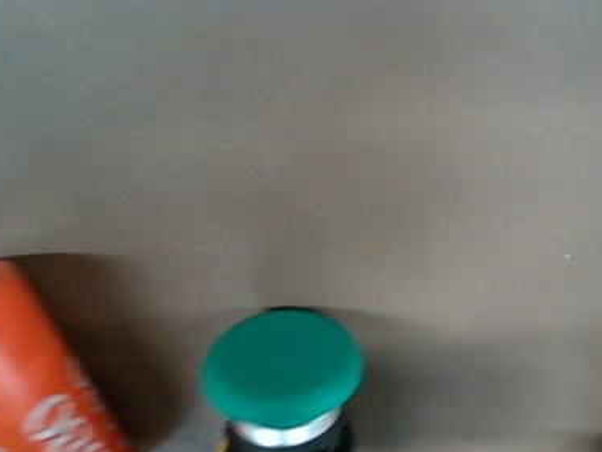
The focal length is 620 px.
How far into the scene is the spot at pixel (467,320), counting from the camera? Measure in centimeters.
15.8
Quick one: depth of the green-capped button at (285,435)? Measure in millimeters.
144
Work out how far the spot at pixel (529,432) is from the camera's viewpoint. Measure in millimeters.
171
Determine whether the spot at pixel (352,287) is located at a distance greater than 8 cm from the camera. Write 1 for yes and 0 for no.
1
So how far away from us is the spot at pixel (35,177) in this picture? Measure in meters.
0.157
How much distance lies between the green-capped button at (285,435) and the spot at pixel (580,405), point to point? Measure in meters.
0.085
